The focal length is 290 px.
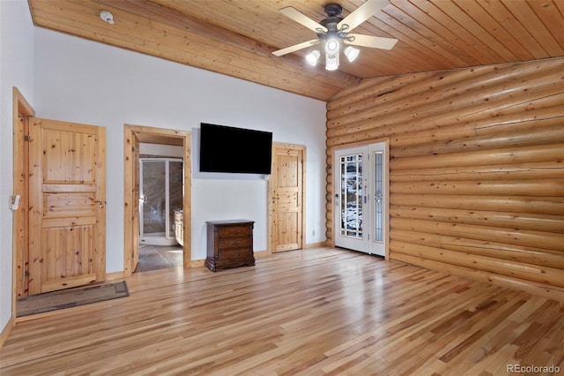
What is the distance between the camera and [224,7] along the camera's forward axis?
11.0 ft

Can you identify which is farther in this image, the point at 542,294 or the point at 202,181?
the point at 202,181

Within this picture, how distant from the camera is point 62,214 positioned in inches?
142

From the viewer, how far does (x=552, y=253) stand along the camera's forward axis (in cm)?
334

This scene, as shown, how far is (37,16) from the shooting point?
3.43m

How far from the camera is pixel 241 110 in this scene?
5191mm

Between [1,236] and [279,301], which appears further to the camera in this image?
[279,301]

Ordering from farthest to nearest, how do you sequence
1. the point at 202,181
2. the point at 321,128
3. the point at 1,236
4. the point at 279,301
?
the point at 321,128 → the point at 202,181 → the point at 279,301 → the point at 1,236

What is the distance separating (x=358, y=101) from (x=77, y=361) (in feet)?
18.1

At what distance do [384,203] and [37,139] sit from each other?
5116mm

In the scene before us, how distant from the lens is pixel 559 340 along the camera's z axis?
2.44 m

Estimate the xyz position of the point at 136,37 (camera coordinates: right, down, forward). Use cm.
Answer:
(-196, -202, 389)

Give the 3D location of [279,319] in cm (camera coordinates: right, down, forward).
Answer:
(-2, 128, 281)

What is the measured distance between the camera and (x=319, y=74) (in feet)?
17.6

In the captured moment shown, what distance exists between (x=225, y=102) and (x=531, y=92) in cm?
427

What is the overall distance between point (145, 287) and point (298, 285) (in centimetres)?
196

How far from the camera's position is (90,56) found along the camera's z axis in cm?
388

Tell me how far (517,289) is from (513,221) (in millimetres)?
838

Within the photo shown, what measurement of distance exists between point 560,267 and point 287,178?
163 inches

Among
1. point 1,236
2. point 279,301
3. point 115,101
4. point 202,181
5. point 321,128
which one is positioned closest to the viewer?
point 1,236

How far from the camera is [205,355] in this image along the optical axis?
2.22 meters

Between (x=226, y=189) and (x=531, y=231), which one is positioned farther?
(x=226, y=189)

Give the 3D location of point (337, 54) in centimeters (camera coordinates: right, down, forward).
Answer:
(57, -138, 300)
